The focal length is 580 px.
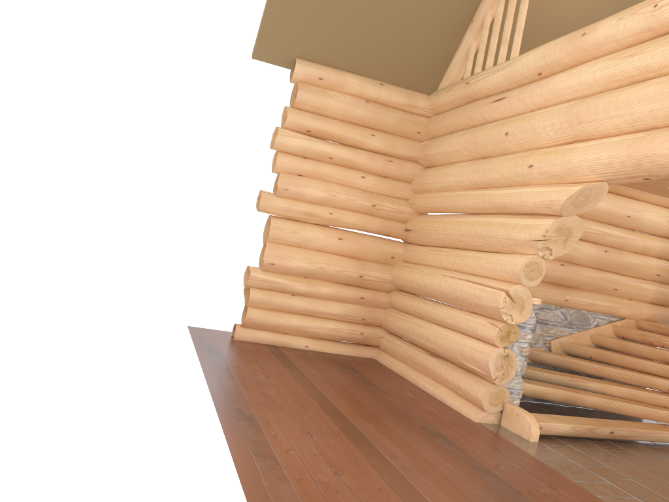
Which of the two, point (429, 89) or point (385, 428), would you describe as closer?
point (385, 428)

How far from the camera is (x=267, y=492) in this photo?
3.74m

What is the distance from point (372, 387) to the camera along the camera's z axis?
7.35 meters

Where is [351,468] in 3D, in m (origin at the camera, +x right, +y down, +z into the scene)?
(0.13, 1.66, 4.42)

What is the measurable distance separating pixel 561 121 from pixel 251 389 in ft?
14.3

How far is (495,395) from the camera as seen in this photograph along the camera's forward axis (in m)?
6.60

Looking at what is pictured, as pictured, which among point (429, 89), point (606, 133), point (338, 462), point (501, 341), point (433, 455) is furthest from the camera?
point (429, 89)

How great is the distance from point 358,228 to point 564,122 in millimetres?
3944

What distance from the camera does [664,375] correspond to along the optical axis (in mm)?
7819

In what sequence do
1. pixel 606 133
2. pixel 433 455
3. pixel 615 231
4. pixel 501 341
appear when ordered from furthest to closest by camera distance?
pixel 615 231 > pixel 501 341 > pixel 606 133 > pixel 433 455

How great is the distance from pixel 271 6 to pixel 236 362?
499 cm

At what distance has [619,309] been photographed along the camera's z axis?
857 centimetres

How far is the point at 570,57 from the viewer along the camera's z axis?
632 centimetres

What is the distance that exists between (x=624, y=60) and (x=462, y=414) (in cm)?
415

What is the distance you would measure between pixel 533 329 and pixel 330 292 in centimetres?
307

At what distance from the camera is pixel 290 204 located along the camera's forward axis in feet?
29.2

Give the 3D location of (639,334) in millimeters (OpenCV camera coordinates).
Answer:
(4395, 1201, 8354)

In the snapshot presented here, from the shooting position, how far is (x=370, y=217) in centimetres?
936

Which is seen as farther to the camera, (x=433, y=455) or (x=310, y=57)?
(x=310, y=57)

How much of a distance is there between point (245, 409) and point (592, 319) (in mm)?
5683

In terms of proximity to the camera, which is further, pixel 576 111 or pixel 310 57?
pixel 310 57

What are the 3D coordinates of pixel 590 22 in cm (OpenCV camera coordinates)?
(395, -353, 896)

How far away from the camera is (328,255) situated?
9140 millimetres
